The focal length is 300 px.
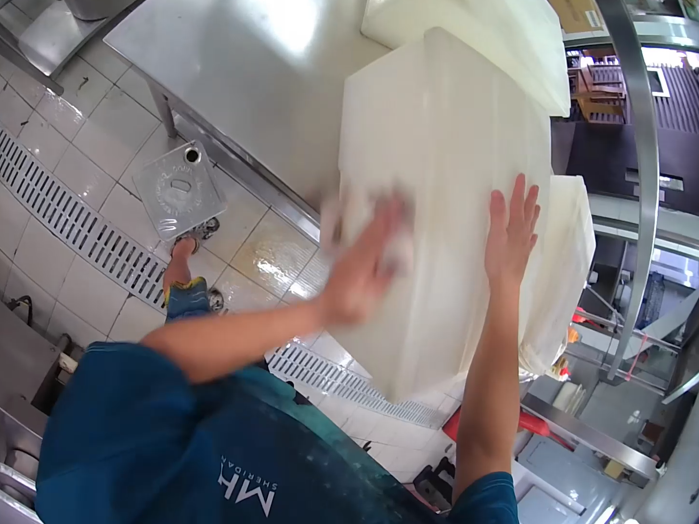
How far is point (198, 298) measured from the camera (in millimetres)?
635

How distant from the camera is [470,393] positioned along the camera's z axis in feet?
1.11

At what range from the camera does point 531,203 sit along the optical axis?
36.9 centimetres

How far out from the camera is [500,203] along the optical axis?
0.33m

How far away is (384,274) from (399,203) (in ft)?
0.25

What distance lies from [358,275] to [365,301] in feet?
0.10

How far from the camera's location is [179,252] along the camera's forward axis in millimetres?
976

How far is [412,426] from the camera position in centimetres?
214.5

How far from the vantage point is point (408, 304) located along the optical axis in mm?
309

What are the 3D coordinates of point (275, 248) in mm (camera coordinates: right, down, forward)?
(-328, -60, 1293)

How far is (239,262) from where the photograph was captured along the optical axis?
3.969 feet

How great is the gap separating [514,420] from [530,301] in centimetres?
23.9

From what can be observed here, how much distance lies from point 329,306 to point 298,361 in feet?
4.20

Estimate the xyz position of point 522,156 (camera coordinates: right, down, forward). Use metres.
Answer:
(0.258, -0.151, 0.362)

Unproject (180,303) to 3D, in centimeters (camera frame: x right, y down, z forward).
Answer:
(-39.7, 10.1, 61.8)

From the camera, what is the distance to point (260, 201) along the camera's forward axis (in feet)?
3.97

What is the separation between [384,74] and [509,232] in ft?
0.84

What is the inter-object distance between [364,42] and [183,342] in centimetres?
54.5
